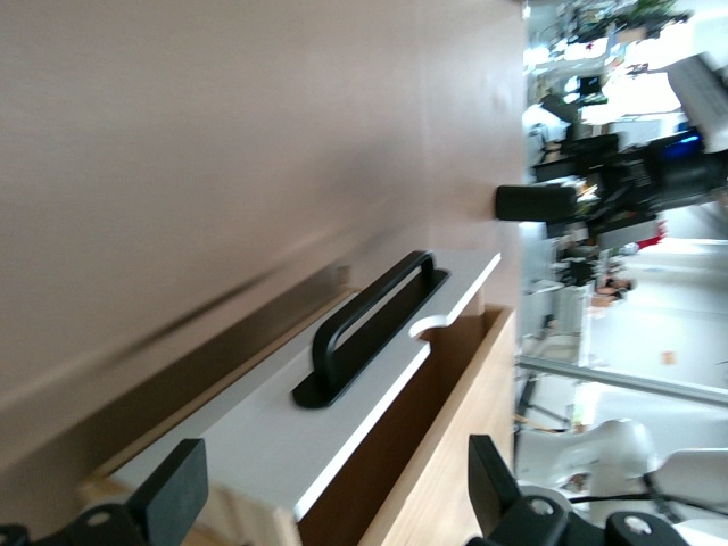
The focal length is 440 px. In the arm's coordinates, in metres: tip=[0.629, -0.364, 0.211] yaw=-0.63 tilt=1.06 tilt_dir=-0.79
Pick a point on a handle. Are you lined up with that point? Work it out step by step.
Handle: pixel (371, 323)
Spot straight below the gripper: (45, 344)
Gap right in the picture ≈ 0.148 m
Gap up in the picture ≈ -0.008 m, after correcting for the viewing angle (in raw pixels, the point is above the landing spot)
Picture right, in the arm's axes = (cos(yaw), sin(yaw)) = (cos(-0.63), sin(-0.63)) = (0.808, -0.589)
Picture up, in the arm's axes = (-sin(yaw), cos(yaw)) = (0.589, 0.808)
Move = gap right · picture right + gap up · picture up = 0.148 · (0.808, -0.589) + (-0.008) · (0.589, 0.808) = (0.115, -0.094) m
Target = tip + move = (0.629, -0.364) + (0.115, -0.094) = (0.744, -0.458) m
Distance to move = √(0.115² + (-0.094)²) = 0.149 m
Lined up (within 0.02 m)? 0.149 ≥ 0.02, so no
